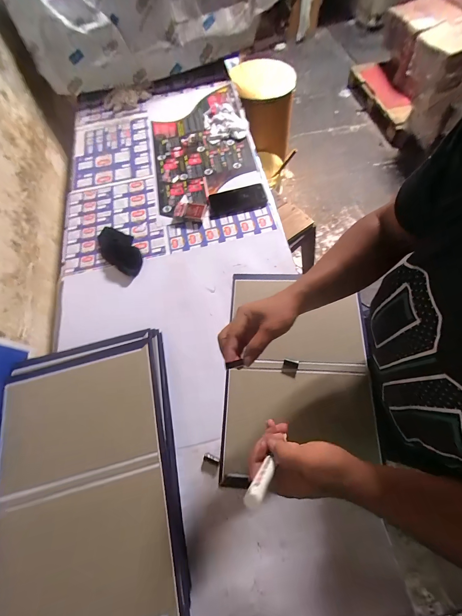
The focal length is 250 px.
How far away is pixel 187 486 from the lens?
0.469 m

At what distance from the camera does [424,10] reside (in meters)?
1.590

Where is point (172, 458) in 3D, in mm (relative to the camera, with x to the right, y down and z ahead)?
(-102, 267, 460)

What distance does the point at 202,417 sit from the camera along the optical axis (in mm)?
528

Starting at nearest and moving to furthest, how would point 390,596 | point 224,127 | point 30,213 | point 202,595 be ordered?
point 390,596 → point 202,595 → point 30,213 → point 224,127

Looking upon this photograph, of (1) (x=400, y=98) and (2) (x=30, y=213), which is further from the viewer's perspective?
(1) (x=400, y=98)

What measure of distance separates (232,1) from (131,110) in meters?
0.494

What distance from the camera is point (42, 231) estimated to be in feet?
2.512

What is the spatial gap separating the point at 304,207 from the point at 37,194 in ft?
4.652

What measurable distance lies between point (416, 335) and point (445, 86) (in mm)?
1841

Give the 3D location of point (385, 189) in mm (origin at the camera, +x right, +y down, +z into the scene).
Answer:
(1039, -791, 1617)

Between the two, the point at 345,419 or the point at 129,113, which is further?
the point at 129,113

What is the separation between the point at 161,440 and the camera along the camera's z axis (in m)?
0.470

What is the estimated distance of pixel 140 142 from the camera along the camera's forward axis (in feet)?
2.823

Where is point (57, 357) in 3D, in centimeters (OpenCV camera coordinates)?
(-35.7, 10.2, 54.3)

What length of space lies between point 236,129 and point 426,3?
2.153 metres

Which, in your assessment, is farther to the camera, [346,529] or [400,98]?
[400,98]

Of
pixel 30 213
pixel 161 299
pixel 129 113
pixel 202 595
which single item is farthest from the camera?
pixel 129 113

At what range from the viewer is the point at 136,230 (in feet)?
2.338

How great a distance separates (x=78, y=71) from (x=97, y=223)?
2.570ft

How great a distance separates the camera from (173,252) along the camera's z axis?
669mm

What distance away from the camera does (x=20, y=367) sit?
539 mm

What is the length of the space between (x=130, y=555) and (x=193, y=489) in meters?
0.120
